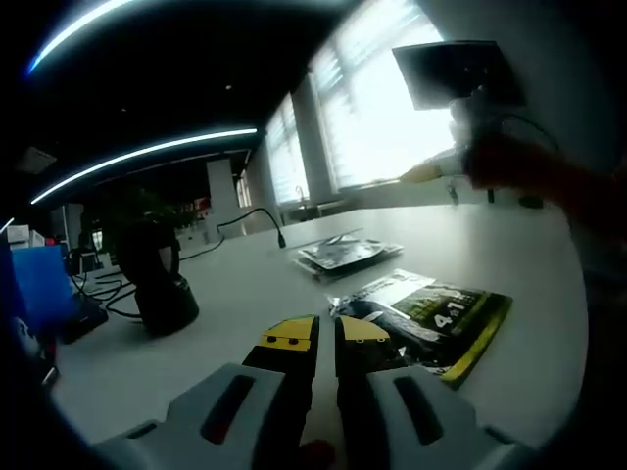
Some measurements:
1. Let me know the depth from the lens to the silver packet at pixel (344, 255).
345mm
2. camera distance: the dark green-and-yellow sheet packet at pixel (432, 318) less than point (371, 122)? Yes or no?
Yes
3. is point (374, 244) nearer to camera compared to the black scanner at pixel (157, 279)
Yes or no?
No
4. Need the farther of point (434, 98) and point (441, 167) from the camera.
Point (434, 98)
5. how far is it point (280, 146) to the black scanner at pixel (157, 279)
3685mm
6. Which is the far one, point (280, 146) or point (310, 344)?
Point (280, 146)
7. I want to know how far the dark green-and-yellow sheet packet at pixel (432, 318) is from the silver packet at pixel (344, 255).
213mm
